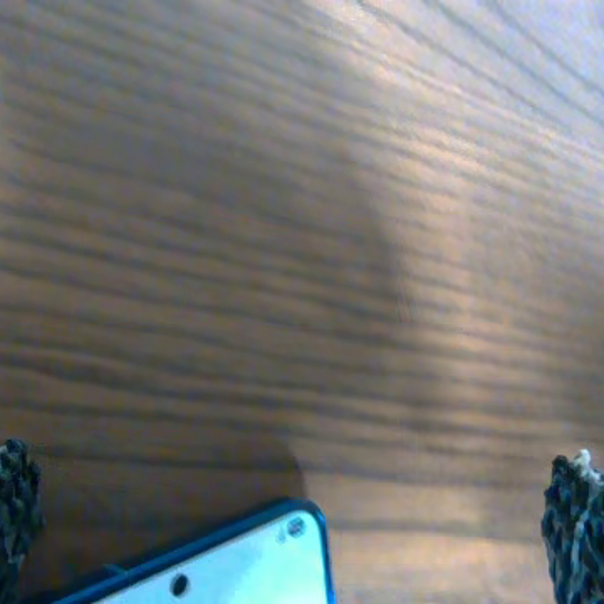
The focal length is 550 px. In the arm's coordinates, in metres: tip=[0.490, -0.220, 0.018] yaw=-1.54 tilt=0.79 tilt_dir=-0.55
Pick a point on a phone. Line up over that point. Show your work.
Phone: pixel (257, 561)
Where the gripper would land: (230, 478)
Gap right in the image: about 0.002 m
Gap up in the image: about -0.015 m
Image right, in the arm's axes = (cos(yaw), sin(yaw)) = (cos(-1.54), sin(-1.54)) = (0.031, -1.000)
Image up, in the arm's axes = (-sin(yaw), cos(yaw)) = (1.000, 0.031)
Move = gap right * image right + gap up * image up = 0.002 * (0.031, -1.000) + (-0.015) * (1.000, 0.031) = (-0.015, -0.002) m
Target = tip + move = (0.490, -0.220) + (-0.015, -0.002) = (0.475, -0.222) m
Distance to move = sqrt((-0.015)^2 + (-0.002)^2) = 0.015 m
Lined up already (within 0.02 m)? 0.015 < 0.02, so yes
